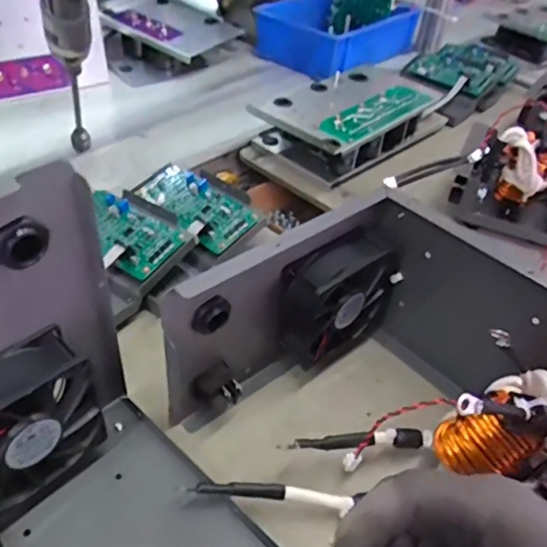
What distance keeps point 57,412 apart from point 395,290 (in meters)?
0.30

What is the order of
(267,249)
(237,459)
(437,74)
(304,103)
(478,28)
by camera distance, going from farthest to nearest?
1. (478,28)
2. (437,74)
3. (304,103)
4. (237,459)
5. (267,249)

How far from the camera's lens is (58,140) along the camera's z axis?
2.467 ft

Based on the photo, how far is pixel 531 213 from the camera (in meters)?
0.69

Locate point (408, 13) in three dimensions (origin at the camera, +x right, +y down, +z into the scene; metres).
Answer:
(0.257, -0.496, 1.031)

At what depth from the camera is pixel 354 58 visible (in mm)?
1131

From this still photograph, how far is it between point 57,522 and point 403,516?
24.3cm

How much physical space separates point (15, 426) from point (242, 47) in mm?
909

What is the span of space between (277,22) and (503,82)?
41.3cm

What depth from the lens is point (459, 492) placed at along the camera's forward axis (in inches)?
9.29

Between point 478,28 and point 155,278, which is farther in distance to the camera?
point 478,28

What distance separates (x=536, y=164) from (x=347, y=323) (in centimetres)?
32.3

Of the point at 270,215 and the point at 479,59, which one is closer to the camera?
the point at 270,215

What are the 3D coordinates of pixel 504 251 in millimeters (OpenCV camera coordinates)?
(289, -28, 682)

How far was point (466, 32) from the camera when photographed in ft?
3.75

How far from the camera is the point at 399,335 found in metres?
0.51

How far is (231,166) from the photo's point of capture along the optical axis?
0.76 meters

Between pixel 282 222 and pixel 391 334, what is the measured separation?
0.30 meters

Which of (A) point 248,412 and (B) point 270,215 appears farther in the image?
(B) point 270,215

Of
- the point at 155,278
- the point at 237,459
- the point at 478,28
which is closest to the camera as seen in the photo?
the point at 237,459

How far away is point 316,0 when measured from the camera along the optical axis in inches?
46.17

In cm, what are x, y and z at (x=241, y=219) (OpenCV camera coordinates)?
(-3.5, -5.8, 58.0)

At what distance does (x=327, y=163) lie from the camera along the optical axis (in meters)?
0.73
